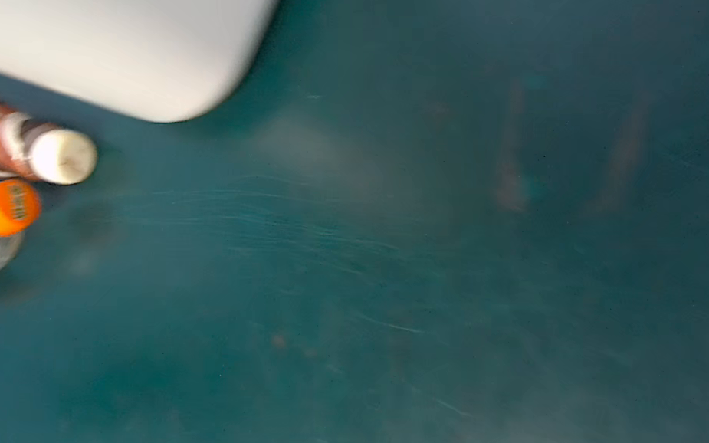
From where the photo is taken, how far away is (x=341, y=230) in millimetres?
261

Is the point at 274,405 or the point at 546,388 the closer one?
the point at 546,388

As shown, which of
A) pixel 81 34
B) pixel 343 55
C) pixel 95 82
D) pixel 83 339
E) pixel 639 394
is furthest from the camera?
pixel 83 339

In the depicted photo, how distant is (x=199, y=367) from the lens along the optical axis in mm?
290

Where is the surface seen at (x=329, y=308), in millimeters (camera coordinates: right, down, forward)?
(-11, 39, 257)

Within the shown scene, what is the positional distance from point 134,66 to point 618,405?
250 millimetres

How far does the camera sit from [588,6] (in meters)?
0.218

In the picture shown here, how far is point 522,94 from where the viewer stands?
0.227 metres

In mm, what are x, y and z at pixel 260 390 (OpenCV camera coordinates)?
(-46, 79, 269)

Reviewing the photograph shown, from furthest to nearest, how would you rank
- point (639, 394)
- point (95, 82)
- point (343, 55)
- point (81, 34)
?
point (343, 55)
point (95, 82)
point (81, 34)
point (639, 394)

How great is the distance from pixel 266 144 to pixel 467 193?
0.398 feet

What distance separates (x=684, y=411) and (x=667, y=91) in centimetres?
11.4

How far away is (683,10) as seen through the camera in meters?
0.199

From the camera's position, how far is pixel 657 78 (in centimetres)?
20.0

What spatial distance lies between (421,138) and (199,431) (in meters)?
0.184

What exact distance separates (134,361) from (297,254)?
122 mm

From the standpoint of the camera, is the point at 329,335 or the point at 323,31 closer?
the point at 329,335

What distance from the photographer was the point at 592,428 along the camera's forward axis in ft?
0.637

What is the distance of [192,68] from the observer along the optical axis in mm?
266

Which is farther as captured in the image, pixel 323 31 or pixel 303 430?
pixel 323 31

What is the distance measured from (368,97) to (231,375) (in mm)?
153

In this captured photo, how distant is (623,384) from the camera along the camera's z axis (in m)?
0.191

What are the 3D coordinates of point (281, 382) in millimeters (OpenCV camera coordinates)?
(-35, 73, 263)
